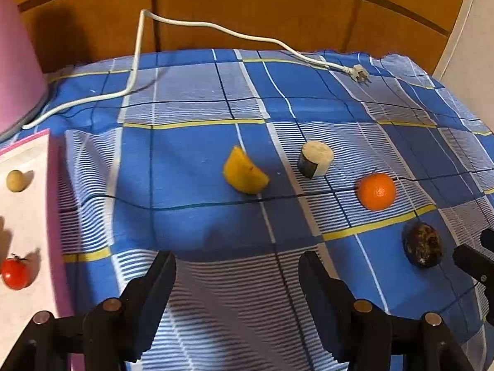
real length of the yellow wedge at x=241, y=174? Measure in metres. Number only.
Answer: 0.040
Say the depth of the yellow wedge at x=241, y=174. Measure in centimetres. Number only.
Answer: 21.6
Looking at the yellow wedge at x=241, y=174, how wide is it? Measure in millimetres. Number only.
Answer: 28
